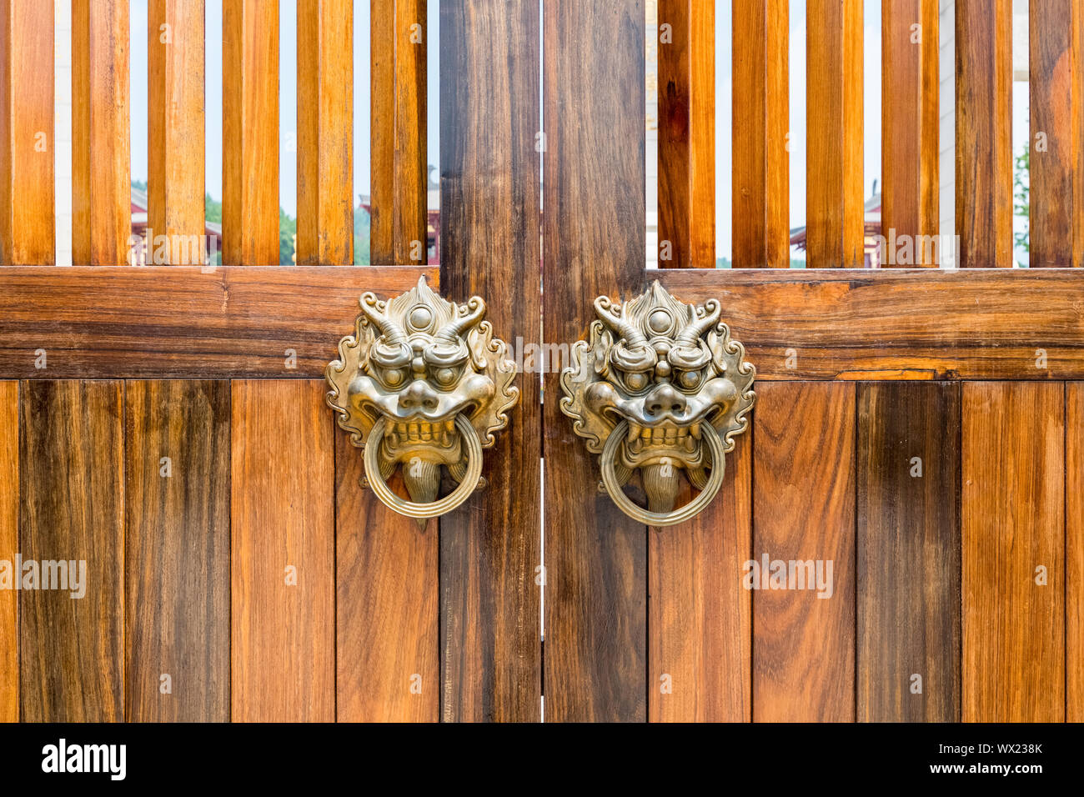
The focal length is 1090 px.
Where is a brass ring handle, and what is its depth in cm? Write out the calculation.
Pixel: (661, 515)
Endpoints: (603, 479), (722, 480)
Size in the image = √((722 − 603)² + (480 − 479)²) = 119 px
Actual size ≈ 12.3 cm
Depth = focal length × actual size ÷ size in the image = 1090 × 12.3 ÷ 119 = 112.7 cm
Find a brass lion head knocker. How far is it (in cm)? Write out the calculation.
Pixel: (658, 398)
Endpoints: (649, 288), (669, 523)
Size in the image = √((669 − 649)² + (523 − 288)²) = 236 px
Actual size ≈ 24.5 cm
Depth = focal length × actual size ÷ size in the image = 1090 × 24.5 ÷ 236 = 113.2 cm
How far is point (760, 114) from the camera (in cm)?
116.1
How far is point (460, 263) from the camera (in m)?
1.152
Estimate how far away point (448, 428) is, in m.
1.118
